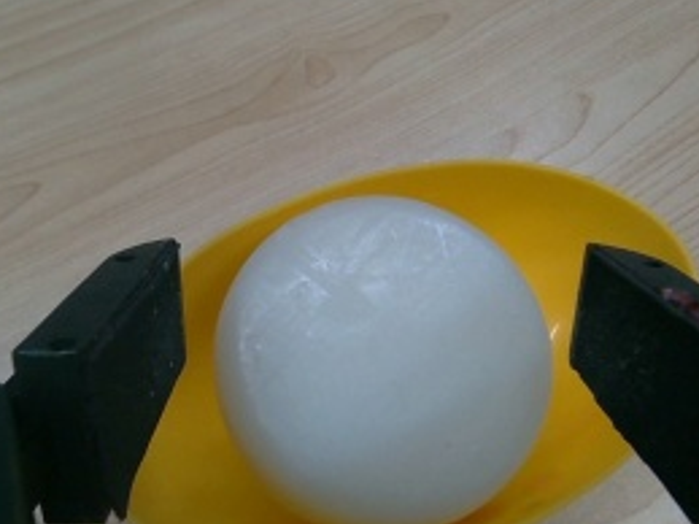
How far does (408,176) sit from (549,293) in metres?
0.05

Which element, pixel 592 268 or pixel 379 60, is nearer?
pixel 592 268

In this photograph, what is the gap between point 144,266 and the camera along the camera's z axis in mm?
86

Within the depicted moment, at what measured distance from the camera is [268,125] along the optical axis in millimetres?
202

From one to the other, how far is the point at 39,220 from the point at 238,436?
0.12 meters

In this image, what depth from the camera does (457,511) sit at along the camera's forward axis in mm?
104

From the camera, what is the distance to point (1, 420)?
6.0cm

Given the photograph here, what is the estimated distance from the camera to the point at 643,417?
85 millimetres

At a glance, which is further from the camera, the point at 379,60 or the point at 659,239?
the point at 379,60

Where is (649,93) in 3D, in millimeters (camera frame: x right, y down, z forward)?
(110, -62, 219)

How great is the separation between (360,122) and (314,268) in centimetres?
10.8

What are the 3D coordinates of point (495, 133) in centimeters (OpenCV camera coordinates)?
(5.1, -4.5, 20.7)

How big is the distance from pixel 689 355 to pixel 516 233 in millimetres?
71

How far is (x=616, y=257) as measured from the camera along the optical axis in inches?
3.62

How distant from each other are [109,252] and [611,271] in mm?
145

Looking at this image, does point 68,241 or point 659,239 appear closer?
point 659,239

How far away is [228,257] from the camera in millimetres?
121

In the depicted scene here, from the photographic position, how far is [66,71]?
0.21 meters

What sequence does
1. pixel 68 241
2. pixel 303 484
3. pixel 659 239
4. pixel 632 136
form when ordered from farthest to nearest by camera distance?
pixel 632 136, pixel 68 241, pixel 659 239, pixel 303 484

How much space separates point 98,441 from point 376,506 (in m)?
0.05

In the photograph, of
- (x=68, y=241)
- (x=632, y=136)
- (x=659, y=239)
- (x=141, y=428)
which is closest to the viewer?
(x=141, y=428)

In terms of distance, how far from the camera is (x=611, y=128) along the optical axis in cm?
21.1

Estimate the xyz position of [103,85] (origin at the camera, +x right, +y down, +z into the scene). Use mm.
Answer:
(-89, -64, 205)
